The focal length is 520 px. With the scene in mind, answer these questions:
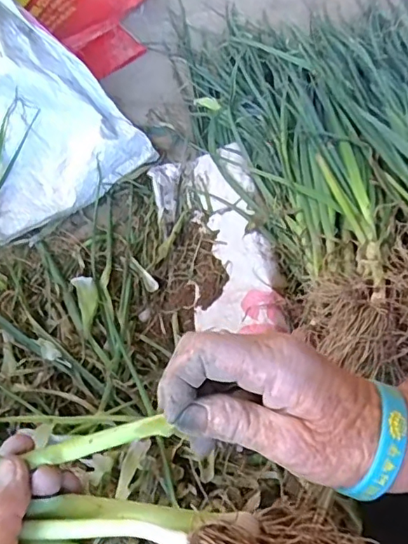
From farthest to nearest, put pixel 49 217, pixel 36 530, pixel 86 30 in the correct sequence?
1. pixel 86 30
2. pixel 49 217
3. pixel 36 530

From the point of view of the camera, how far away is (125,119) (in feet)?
3.167

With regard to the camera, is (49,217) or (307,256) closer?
(307,256)

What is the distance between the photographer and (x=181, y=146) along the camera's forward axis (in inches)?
37.26

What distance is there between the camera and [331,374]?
24.3 cm

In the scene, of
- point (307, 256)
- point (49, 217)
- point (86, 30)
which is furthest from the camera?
point (86, 30)

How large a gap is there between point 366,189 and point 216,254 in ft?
0.760

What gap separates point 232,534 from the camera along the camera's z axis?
22.9 cm

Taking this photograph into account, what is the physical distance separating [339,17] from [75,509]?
1.197 meters

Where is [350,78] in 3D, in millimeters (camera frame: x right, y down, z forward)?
(246, -327, 916)

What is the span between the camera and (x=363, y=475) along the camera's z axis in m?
0.238

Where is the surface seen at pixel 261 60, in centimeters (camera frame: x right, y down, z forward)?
(10.3, -38.8, 98.1)

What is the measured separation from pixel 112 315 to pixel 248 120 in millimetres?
397

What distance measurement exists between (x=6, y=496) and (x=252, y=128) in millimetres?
743

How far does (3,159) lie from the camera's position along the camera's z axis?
2.927ft

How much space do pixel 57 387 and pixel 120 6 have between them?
85.1 centimetres

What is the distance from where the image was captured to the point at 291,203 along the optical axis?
0.777 meters

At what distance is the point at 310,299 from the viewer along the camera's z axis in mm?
658

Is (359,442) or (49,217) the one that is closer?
(359,442)

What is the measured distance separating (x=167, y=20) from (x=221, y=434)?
1.105m

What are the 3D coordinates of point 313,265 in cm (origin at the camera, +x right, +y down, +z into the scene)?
(14.6, -0.8, 72.1)

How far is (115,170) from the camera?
88.2cm

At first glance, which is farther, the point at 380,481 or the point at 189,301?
the point at 189,301
